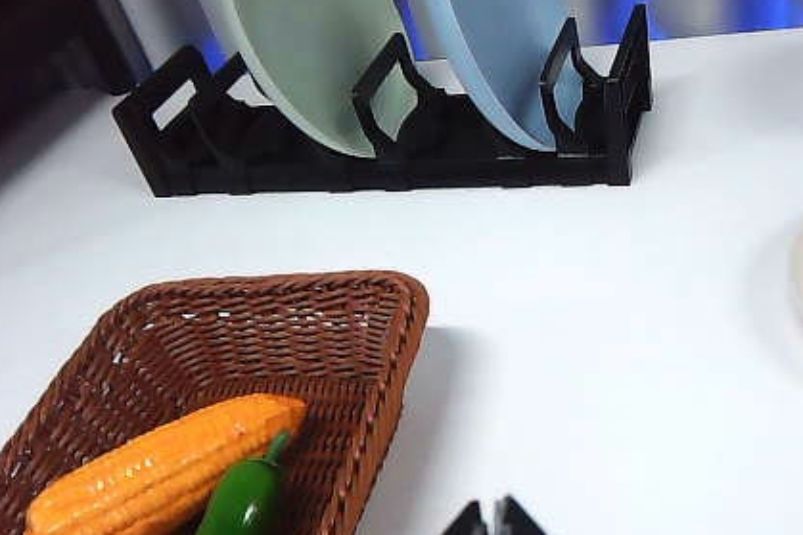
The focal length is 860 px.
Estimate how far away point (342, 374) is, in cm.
48.8
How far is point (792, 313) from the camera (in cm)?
47.7
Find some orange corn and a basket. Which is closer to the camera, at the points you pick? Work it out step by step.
Orange corn: at (138, 491), depth: about 39.4 cm
Basket: at (330, 340), depth: about 47.9 cm
Compare the depths: 39.4 < 47.9
Closer to the camera: orange corn
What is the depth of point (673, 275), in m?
0.522
